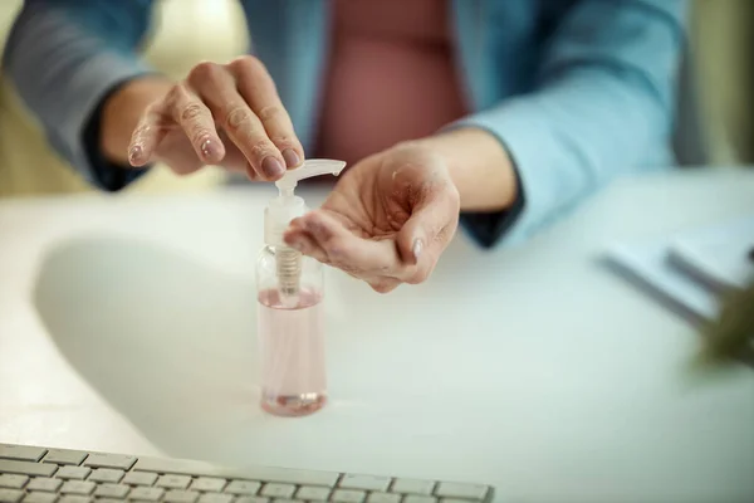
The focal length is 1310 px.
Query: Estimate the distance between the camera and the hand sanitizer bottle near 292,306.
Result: 71.9 cm
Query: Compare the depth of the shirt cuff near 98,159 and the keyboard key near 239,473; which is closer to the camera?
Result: the keyboard key
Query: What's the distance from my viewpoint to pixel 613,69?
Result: 104.6 cm
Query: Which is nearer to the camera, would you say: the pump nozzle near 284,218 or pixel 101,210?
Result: the pump nozzle near 284,218
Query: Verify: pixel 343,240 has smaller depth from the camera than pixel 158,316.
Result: yep
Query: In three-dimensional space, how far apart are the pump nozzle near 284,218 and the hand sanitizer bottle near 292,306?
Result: 6.4 cm
